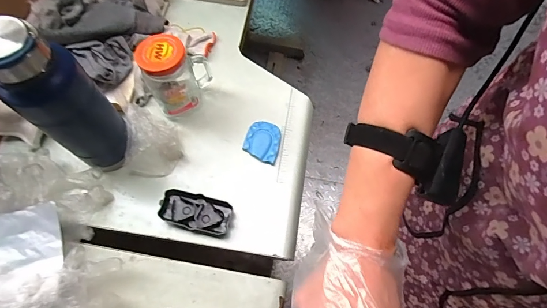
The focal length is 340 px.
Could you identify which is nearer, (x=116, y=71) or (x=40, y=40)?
(x=40, y=40)

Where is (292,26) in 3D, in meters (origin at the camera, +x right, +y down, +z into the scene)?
(0.099, -0.672, 1.785)

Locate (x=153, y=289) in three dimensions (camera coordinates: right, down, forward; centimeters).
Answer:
(-18.1, 20.3, 50.7)

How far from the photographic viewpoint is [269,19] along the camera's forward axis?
181.2 centimetres

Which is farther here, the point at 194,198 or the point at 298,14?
the point at 298,14

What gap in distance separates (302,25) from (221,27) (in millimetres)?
1177

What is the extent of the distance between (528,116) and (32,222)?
0.59m

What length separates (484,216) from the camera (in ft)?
1.12

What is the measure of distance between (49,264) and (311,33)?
1.58 metres

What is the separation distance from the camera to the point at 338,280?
0.29 meters

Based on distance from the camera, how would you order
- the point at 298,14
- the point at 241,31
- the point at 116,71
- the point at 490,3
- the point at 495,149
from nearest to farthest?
the point at 490,3
the point at 495,149
the point at 116,71
the point at 241,31
the point at 298,14

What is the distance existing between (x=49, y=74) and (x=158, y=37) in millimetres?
175

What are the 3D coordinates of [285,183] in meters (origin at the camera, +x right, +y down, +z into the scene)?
(0.020, 0.050, 0.579)

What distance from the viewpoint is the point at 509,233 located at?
30.3 cm

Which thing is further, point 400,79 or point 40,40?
point 40,40

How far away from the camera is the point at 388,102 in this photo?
292mm

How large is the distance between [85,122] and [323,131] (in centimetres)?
115.0

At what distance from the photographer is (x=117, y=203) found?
552 mm

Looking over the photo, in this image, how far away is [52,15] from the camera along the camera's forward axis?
0.59m

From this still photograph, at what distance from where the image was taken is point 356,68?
65.16 inches

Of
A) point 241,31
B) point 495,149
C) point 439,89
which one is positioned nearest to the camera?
point 439,89

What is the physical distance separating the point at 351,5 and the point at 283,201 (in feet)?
5.34

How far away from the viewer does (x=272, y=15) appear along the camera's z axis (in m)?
1.83
